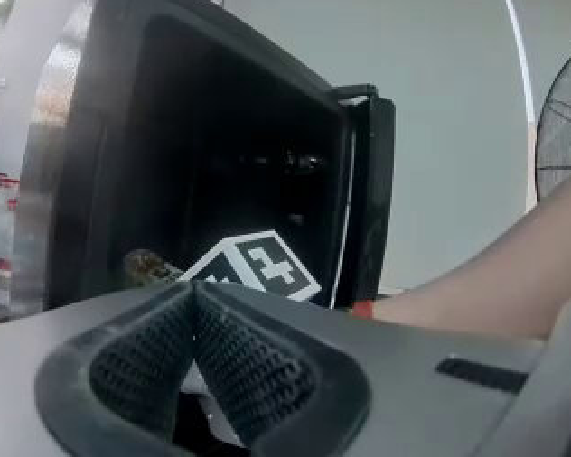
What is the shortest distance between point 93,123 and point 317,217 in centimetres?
34.4

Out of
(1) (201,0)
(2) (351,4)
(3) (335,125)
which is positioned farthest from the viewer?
(2) (351,4)

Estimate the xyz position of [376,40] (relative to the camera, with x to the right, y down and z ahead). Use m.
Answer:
(0.586, -1.005, 1.364)

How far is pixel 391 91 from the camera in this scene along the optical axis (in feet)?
4.604

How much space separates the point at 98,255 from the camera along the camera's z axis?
0.143 m

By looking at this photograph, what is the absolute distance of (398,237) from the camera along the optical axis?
1.508 meters

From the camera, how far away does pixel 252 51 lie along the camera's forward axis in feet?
0.701

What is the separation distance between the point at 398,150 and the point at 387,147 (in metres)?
1.175

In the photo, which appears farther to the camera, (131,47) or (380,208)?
(380,208)

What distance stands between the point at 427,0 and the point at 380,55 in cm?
49.7

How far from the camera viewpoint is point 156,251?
0.516m

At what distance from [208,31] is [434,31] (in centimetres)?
175.2

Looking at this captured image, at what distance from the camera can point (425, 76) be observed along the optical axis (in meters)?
1.370

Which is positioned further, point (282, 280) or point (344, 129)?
point (344, 129)

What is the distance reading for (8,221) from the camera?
1046mm

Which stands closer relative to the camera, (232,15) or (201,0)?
(201,0)

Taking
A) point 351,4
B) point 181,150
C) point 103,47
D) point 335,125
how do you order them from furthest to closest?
point 351,4 > point 181,150 > point 335,125 > point 103,47

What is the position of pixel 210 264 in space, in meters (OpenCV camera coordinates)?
(-0.048, 0.025, 0.182)

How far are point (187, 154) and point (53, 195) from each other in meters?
0.425

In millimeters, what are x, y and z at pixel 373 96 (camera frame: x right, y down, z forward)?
(137, -183, 382)

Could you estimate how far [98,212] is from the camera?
13.6cm

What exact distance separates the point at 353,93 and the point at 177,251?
44.6cm

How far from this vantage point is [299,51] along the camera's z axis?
141.4cm
